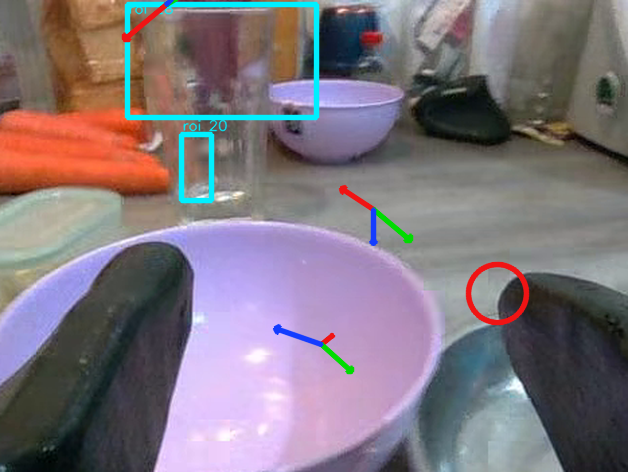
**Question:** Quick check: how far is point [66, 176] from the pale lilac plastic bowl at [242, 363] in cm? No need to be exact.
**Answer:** 29

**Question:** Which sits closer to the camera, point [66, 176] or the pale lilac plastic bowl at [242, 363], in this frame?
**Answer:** pale lilac plastic bowl at [242, 363]

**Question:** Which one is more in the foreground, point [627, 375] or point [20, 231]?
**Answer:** point [627, 375]

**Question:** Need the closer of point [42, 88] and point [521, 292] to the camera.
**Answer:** point [521, 292]

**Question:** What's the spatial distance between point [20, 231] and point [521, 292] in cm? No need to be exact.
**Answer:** 27

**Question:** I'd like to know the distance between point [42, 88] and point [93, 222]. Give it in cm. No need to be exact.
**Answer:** 37

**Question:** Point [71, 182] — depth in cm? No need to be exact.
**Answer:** 44

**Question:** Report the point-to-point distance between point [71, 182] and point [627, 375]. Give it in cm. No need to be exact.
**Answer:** 44

